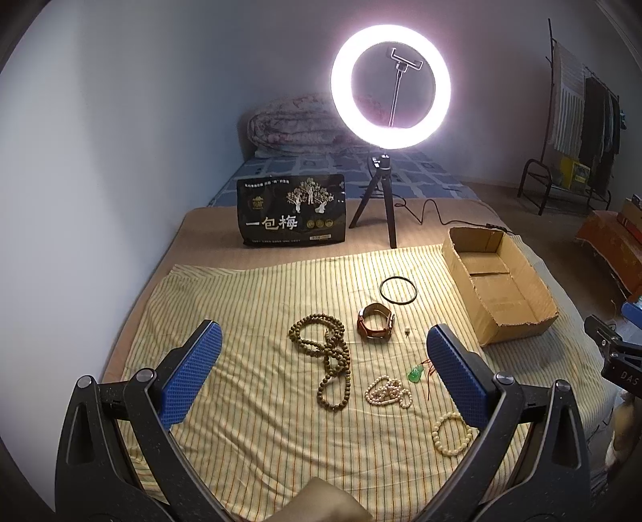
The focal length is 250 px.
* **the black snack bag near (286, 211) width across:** 15.2 cm
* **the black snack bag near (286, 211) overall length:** 23.5 cm
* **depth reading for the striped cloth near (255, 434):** 24.0 cm
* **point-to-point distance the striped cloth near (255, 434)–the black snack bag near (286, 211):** 42.4 cm
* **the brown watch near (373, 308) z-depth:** 39.2 cm
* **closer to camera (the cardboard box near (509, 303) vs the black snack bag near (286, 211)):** the cardboard box
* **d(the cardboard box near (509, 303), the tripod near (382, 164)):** 38.7 cm
